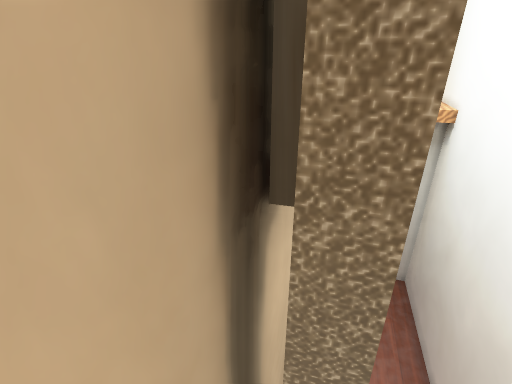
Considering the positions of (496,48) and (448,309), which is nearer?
(496,48)

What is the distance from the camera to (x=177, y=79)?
0.15m

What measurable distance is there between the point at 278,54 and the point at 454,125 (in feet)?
3.93

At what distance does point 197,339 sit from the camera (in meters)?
0.22

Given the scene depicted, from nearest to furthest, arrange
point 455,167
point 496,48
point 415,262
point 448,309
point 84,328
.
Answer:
point 84,328
point 496,48
point 448,309
point 455,167
point 415,262

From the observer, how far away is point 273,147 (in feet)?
1.12

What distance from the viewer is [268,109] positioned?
13.96 inches

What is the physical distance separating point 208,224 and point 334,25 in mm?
145

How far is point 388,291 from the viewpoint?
20.4 cm

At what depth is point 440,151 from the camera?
4.365 feet

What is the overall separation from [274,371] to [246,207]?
0.61 metres

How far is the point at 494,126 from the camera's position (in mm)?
896

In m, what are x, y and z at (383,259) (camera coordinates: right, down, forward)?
(0.083, 0.044, 0.195)

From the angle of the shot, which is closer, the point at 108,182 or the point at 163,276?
the point at 108,182

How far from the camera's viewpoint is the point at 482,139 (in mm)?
960

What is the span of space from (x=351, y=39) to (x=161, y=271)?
154mm

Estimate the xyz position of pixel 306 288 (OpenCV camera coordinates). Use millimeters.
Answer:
(37, 71, 222)

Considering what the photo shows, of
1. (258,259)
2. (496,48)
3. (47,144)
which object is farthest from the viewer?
(496,48)

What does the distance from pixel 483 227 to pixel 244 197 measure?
2.984 feet

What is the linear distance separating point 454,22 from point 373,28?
0.03m

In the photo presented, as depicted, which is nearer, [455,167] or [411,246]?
[455,167]

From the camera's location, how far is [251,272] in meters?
0.37

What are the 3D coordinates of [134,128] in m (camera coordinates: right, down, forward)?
(-0.051, -0.026, 0.125)
